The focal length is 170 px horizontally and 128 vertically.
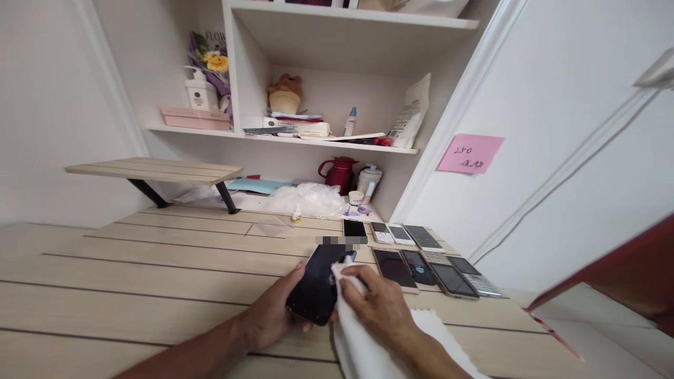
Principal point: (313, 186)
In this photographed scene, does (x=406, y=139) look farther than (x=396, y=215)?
No

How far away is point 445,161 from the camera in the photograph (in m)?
0.493

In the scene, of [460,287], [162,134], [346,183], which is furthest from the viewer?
[346,183]

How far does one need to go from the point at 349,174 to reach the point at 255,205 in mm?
470

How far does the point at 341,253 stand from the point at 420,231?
405mm

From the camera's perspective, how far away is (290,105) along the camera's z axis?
659mm

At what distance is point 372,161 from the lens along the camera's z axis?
873 mm

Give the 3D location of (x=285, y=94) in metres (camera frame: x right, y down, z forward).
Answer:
(-0.104, -0.461, 0.628)

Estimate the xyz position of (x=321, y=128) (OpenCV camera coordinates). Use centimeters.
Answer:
(3.4, -30.7, 66.5)

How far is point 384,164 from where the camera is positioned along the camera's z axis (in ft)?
2.574

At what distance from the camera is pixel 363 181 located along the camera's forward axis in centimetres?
74.9

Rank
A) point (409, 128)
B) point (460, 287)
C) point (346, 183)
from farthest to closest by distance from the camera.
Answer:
point (346, 183) → point (409, 128) → point (460, 287)

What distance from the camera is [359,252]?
0.442 meters

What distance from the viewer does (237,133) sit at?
508 millimetres

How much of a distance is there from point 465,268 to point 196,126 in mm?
958

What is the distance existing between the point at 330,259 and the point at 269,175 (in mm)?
768

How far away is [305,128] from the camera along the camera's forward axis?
26.08 inches

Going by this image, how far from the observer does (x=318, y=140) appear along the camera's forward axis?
49.9cm

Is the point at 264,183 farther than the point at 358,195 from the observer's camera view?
Yes

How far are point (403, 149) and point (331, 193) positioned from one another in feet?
1.091

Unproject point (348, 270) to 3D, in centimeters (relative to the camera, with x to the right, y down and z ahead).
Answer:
(5.7, 18.4, 27.4)

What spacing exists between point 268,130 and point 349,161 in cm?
41.6
